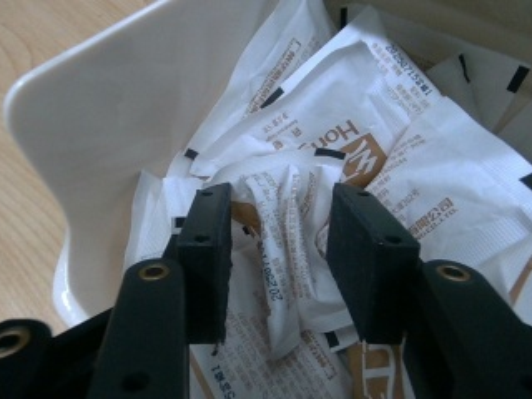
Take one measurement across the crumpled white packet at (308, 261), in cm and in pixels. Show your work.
Actual size ≈ 5.1 cm
Edges: (271, 155), (333, 329)
Apparent size = √((333 − 271)² + (329 − 155)²) = 185 px
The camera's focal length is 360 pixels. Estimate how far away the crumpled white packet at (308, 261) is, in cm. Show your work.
Depth = focal length × actual size ÷ apparent size = 360 × 5.1 ÷ 185 = 9.9 cm
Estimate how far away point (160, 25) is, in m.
0.086
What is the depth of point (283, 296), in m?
0.093
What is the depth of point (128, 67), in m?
0.087
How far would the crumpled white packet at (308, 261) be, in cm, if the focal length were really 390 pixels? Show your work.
Depth = focal length × actual size ÷ apparent size = 390 × 5.1 ÷ 185 = 10.8 cm
